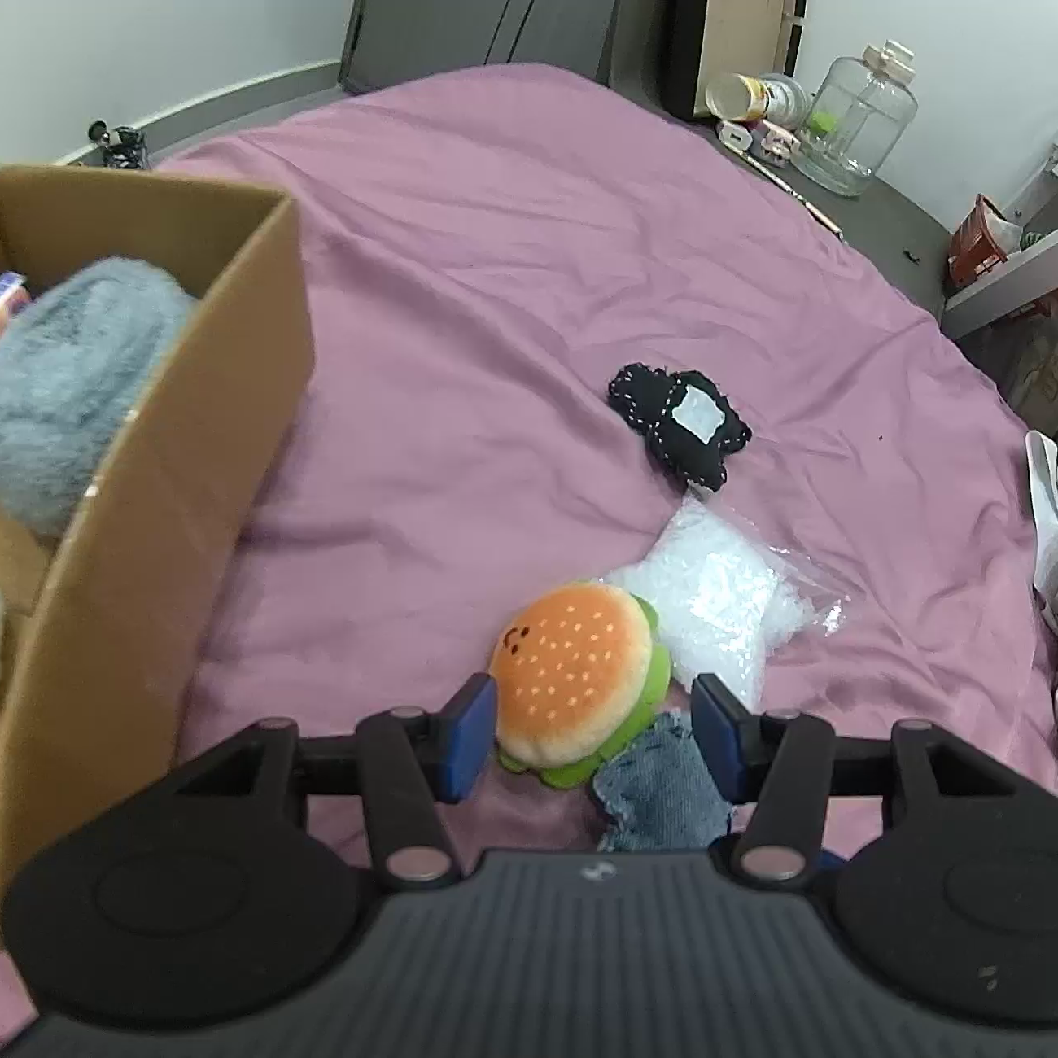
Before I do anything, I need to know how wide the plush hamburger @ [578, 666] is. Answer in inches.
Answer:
It measures about 2.4 inches.
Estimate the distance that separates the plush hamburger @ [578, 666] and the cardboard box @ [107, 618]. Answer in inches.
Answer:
About 4.8 inches, straight-line.
